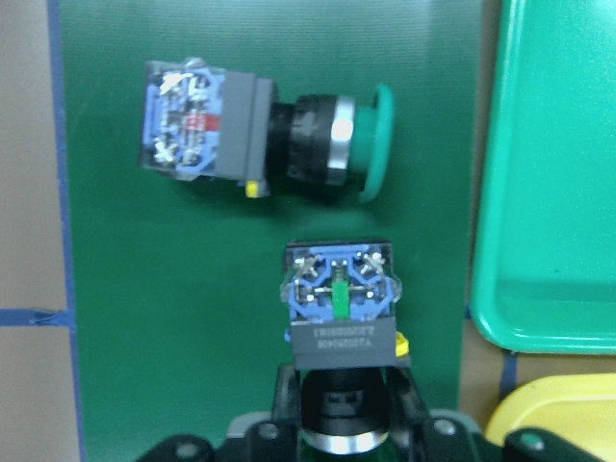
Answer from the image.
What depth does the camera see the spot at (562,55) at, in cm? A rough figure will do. approximately 23 cm
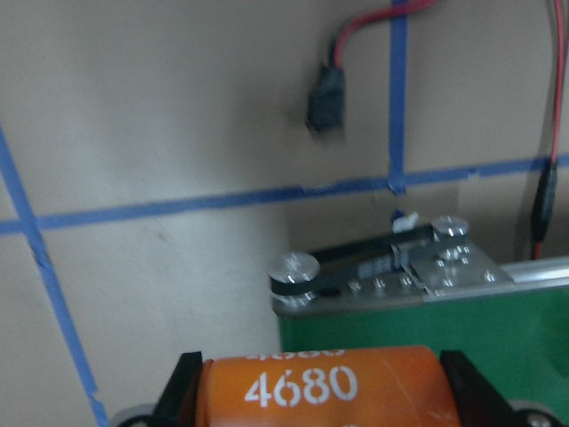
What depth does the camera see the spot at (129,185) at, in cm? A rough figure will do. approximately 26 cm
